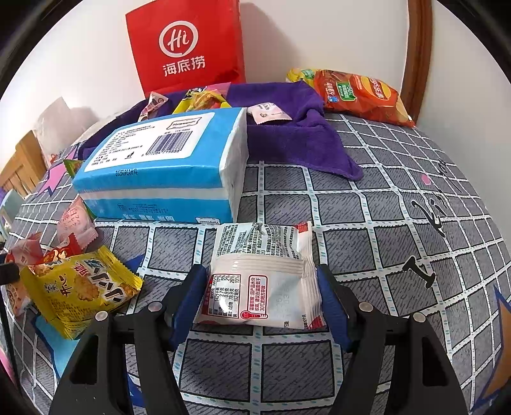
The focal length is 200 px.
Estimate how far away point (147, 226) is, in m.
0.144
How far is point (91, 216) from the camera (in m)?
0.151
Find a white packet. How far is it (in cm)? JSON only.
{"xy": [261, 281], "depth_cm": 10.3}
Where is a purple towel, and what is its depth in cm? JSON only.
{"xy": [307, 141], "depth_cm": 17.1}
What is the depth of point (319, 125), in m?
0.170
